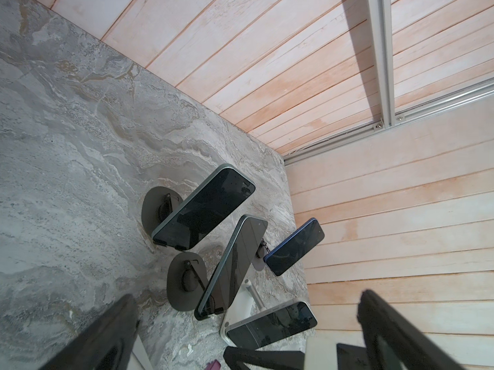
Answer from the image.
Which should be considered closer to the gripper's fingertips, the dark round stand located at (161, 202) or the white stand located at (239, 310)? The dark round stand
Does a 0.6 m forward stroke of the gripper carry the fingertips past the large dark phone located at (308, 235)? Yes
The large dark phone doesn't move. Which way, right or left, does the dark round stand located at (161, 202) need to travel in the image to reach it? Right
